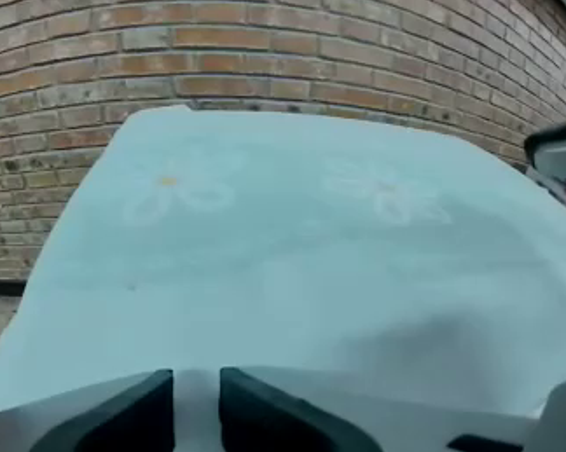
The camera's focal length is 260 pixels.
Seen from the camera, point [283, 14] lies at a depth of 22.4 in.
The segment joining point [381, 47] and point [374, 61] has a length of 1.8 in.
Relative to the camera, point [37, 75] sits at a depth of 16.6 in.
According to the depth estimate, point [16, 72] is 15.3 in from the camera.
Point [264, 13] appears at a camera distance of 21.8 in.
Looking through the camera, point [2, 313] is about 24.8 in away.
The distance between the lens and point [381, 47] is 27.1 in.
